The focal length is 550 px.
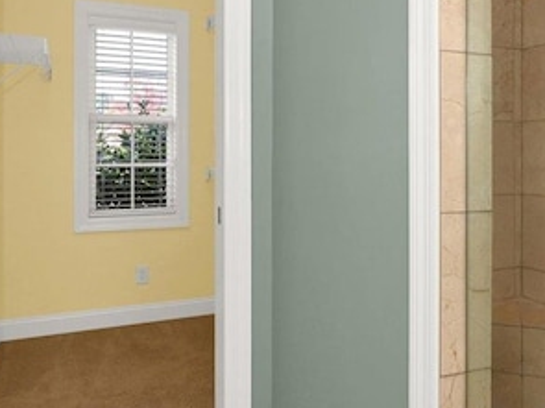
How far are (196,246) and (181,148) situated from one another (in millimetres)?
726

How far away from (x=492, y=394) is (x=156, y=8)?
136 inches

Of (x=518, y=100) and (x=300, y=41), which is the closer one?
(x=518, y=100)

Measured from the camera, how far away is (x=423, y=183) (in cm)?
114

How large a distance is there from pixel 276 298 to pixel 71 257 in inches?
88.3

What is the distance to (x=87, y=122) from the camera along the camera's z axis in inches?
148

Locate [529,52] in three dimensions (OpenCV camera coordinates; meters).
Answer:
(0.68, -0.40, 1.40)

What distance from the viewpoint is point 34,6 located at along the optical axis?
3499 mm

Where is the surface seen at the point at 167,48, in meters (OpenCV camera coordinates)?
(-0.75, -1.12, 3.92)

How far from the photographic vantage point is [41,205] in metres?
3.64

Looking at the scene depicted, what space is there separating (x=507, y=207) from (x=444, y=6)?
505mm

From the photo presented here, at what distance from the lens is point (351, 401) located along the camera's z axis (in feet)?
4.78

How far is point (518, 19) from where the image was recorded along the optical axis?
1.32m

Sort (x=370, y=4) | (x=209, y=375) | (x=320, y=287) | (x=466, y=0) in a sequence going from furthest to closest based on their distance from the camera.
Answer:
(x=209, y=375) > (x=320, y=287) > (x=370, y=4) > (x=466, y=0)

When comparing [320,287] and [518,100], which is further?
[320,287]

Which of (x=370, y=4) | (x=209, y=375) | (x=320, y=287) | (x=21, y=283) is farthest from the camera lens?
(x=21, y=283)

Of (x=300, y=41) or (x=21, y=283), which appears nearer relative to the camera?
(x=300, y=41)

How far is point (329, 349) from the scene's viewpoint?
5.16 ft

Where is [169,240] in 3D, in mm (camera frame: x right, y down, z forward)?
(-739, 254, 4028)

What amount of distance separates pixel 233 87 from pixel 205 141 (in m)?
2.23

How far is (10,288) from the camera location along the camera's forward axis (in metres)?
3.57

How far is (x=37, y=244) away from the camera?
364 cm

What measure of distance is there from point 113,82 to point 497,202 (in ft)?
10.4
